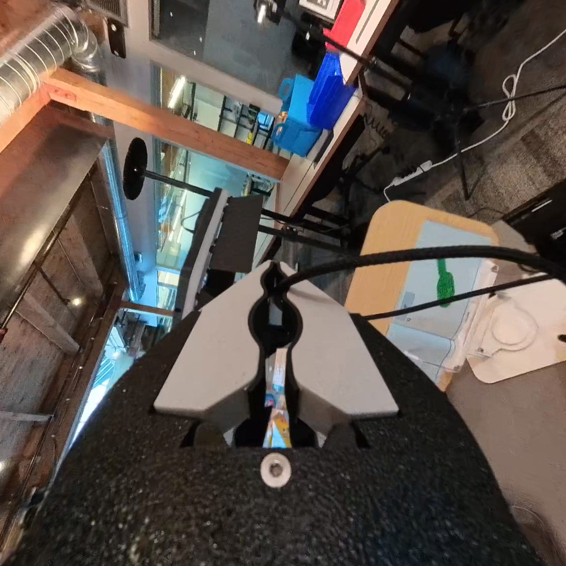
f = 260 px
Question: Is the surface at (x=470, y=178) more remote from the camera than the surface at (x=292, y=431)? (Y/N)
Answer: Y

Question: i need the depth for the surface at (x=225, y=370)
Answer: The depth is 7 cm.

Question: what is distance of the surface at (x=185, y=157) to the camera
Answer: Its depth is about 436 cm.

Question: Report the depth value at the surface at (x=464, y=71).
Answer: Roughly 168 cm from the viewpoint.

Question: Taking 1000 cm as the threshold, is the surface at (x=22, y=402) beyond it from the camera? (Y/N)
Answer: N

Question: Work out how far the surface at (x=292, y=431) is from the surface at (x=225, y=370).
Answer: Looks like 95 cm.

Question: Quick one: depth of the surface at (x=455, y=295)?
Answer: 49 cm or so.

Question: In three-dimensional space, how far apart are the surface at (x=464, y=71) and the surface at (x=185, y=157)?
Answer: About 393 cm, straight-line.

